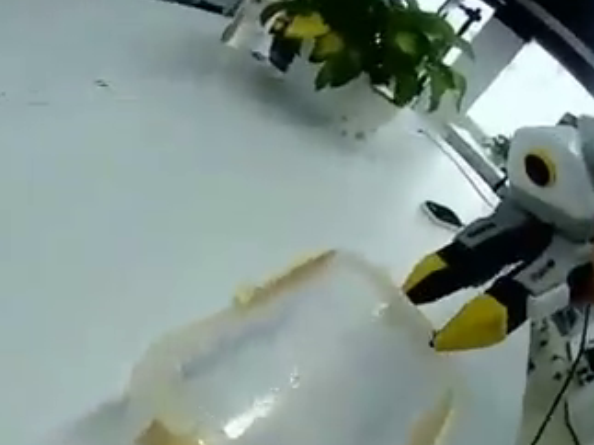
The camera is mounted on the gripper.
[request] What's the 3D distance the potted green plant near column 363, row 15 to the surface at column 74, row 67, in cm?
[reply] 40.1
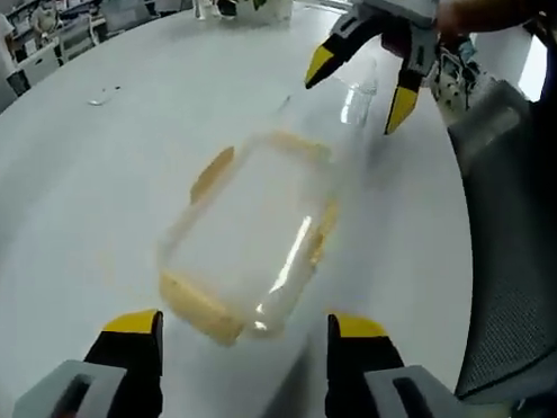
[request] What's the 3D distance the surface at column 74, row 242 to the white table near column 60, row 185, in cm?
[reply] 9.8
